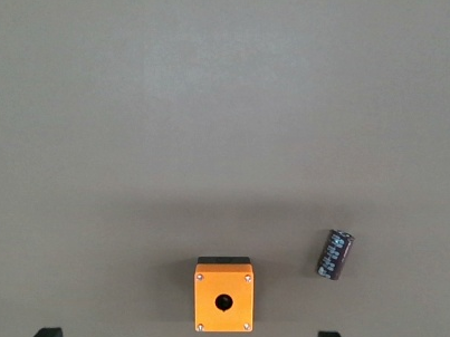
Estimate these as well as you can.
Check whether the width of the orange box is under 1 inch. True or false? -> False.
